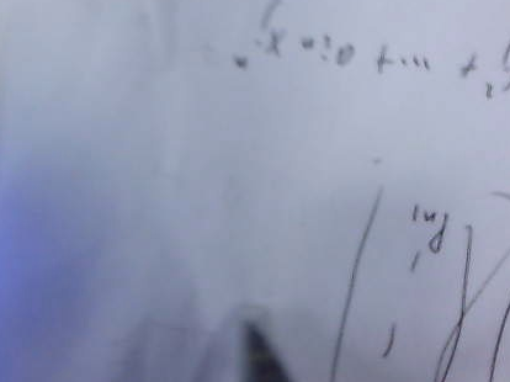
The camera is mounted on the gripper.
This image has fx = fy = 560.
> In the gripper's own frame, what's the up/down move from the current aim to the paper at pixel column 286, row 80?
Nudge it 0.028 meters up.
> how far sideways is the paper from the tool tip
About 0.026 meters right.
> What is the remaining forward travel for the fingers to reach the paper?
About 0.037 meters, forward only.
